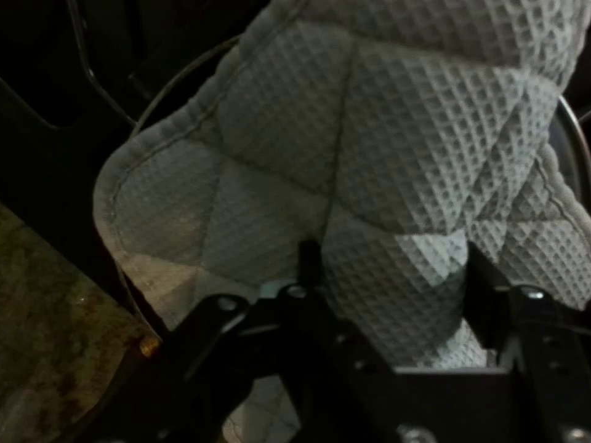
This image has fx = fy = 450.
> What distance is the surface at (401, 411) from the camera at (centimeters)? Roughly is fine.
about 7 centimeters
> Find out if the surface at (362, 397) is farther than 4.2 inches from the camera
no
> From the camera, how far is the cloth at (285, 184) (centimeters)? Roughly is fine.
about 16 centimeters
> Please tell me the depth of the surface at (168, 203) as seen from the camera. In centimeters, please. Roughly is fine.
about 17 centimeters
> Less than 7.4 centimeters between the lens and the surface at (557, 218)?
no
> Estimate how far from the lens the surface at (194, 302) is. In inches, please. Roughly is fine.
about 7 inches
